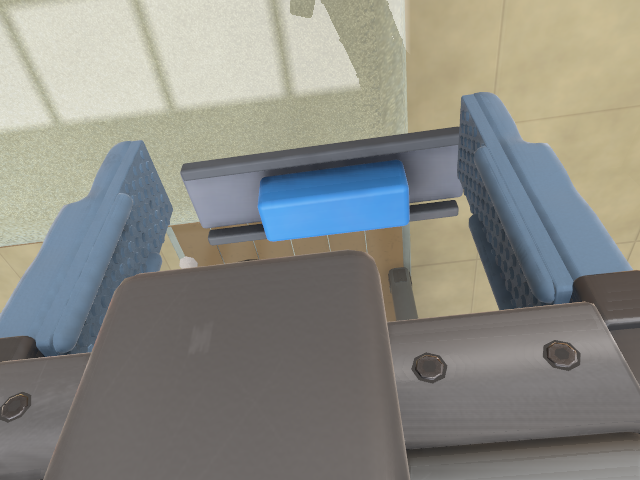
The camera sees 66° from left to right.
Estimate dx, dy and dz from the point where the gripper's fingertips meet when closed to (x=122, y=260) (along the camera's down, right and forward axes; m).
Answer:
(0.032, -0.047, -0.027)

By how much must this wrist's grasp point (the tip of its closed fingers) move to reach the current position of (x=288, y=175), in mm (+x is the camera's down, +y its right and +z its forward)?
(-14, -15, 151)

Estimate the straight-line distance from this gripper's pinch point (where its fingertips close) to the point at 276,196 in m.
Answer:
0.14

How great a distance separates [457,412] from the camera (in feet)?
0.21

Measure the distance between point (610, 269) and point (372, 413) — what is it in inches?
2.64

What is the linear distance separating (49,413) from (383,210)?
0.785ft

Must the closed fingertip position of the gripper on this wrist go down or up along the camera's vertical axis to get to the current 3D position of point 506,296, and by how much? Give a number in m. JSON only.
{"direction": "down", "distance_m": 0.040}

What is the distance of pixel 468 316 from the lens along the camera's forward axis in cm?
7.4

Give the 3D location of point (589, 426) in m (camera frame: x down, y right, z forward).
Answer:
(0.023, 0.033, 0.060)

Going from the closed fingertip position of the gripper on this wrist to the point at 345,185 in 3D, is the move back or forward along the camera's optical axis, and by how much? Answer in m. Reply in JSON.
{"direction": "forward", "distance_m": 0.136}

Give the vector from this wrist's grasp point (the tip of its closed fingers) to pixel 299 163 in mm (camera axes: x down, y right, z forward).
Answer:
(-19, -8, 140)

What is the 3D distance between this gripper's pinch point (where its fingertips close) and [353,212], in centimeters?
14.1

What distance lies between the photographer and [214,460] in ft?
0.13

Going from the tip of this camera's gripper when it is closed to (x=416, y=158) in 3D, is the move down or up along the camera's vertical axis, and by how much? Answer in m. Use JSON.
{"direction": "up", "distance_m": 0.024}

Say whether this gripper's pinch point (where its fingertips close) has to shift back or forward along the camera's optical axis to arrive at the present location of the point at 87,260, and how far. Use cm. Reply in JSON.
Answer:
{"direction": "back", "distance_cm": 4.4}

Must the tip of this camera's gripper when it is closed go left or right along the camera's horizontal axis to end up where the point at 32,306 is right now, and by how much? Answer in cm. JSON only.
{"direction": "left", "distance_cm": 5.5}

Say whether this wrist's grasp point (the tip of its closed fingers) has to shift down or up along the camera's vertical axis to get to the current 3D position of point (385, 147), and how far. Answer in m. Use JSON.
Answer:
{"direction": "up", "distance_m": 0.028}

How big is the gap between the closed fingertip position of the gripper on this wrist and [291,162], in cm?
14.2

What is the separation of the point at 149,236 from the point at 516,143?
10.4 cm

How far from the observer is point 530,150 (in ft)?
0.38
